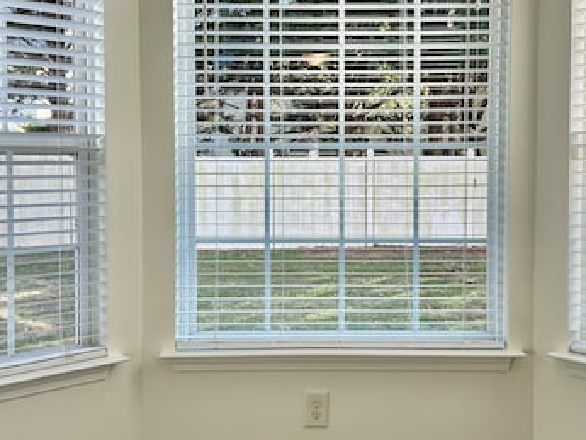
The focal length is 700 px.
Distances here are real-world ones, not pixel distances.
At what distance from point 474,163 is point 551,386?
0.88 meters

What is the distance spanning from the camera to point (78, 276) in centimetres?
256

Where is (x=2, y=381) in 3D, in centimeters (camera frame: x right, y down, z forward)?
(-95, 53, 238)

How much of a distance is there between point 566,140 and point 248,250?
124 centimetres

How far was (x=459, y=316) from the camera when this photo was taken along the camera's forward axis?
2.64 metres

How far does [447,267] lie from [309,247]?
528 millimetres

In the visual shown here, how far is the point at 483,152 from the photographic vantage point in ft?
8.40

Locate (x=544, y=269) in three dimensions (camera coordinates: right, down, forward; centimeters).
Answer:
(94, 18, 255)

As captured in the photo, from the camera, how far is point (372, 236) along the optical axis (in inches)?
103

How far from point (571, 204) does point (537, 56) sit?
0.56 meters

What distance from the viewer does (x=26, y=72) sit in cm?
238

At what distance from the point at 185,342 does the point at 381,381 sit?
0.75 metres

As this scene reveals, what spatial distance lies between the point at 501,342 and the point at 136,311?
1.38 metres

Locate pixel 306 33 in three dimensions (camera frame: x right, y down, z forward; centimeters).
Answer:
(5, -69, 254)

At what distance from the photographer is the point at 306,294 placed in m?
2.67

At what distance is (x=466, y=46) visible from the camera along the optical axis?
2.51 m

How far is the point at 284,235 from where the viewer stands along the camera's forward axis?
2641 millimetres

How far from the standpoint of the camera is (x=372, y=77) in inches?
100
